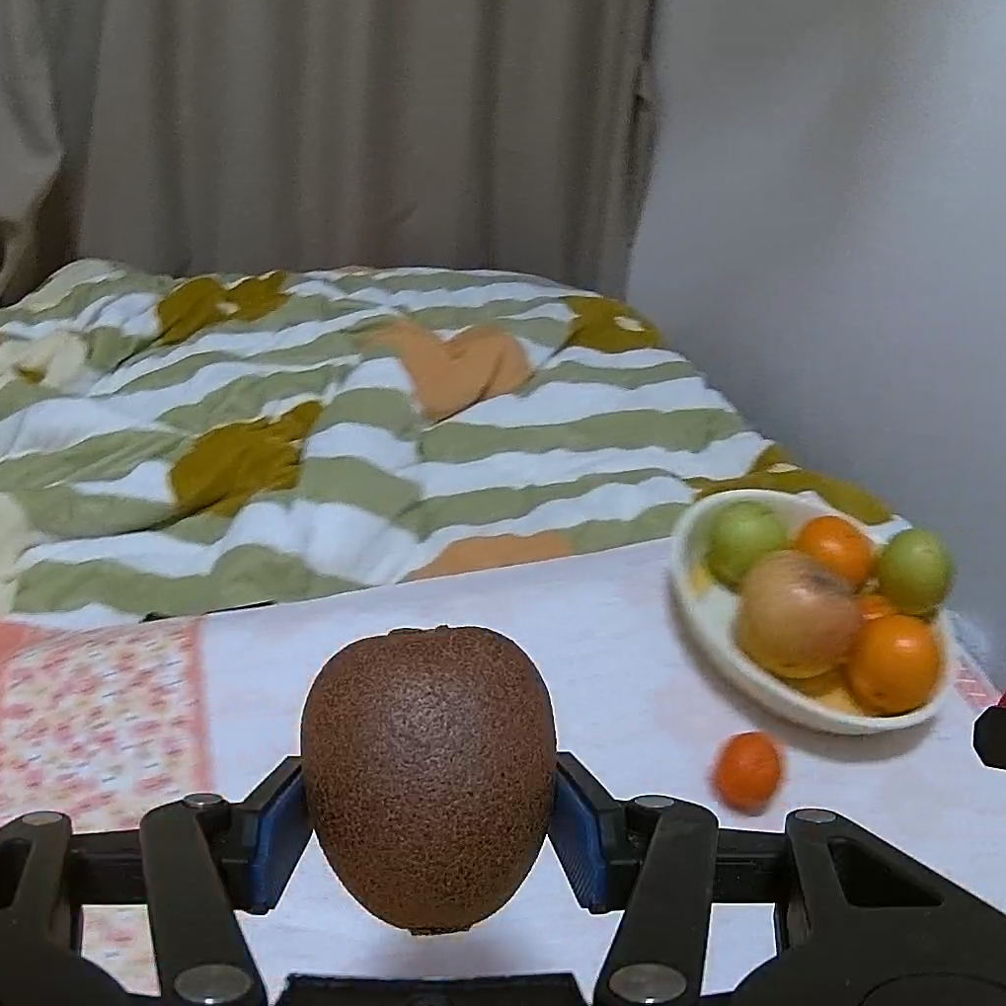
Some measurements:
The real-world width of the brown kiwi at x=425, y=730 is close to 4.6 cm.
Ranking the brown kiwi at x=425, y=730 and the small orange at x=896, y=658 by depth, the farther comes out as the small orange.
